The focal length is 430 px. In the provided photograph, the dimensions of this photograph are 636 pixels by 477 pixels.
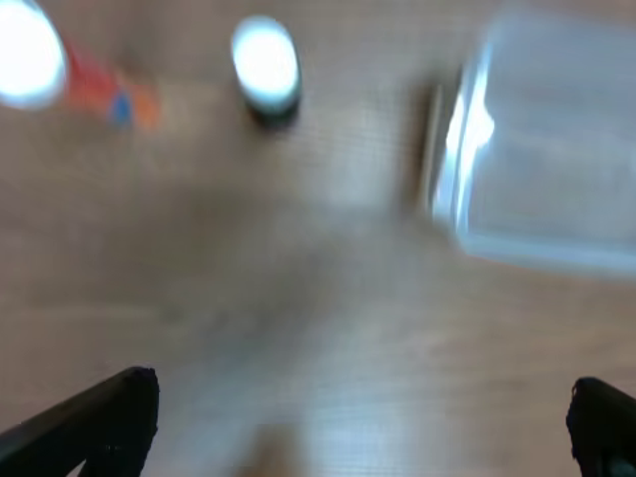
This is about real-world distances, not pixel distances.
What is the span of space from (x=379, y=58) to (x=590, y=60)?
0.552 feet

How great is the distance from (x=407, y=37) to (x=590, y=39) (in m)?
0.147

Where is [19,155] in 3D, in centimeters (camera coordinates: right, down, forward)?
(-20.1, -5.6, 31.1)

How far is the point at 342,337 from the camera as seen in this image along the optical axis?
33.7 centimetres

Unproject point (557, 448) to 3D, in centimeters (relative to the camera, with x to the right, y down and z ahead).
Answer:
(21.2, 18.7, 35.9)

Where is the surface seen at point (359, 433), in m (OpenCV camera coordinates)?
(0.035, 0.160, 0.349)

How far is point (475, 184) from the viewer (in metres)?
0.324

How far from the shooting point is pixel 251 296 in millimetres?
330

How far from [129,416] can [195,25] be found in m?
0.285

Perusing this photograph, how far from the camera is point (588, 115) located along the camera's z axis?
1.051 ft

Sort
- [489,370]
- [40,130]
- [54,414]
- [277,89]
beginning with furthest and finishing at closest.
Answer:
[489,370] > [40,130] > [277,89] > [54,414]

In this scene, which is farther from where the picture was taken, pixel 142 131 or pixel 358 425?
pixel 358 425

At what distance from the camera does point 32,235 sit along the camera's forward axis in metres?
0.319

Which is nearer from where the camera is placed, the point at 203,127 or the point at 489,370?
the point at 203,127

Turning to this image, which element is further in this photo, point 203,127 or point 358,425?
point 358,425

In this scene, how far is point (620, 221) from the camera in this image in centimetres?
33.3

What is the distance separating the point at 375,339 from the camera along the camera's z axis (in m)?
0.338

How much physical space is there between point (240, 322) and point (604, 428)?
0.281 meters

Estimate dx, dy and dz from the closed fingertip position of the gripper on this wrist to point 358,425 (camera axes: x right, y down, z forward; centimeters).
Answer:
(2.4, 11.9, 25.3)

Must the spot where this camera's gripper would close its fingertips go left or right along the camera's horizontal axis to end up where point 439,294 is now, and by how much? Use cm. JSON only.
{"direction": "right", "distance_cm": 8.8}

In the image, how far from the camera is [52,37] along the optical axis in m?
0.180

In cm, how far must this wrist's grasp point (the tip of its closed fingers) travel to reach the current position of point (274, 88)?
15.7

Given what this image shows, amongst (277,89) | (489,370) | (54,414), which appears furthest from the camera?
(489,370)

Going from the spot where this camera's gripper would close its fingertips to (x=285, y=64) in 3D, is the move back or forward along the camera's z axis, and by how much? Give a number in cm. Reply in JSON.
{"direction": "forward", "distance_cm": 11.3}

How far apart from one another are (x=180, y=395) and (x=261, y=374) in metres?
0.062

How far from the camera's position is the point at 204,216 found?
1.053 feet

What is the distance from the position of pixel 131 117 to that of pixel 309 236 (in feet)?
0.484
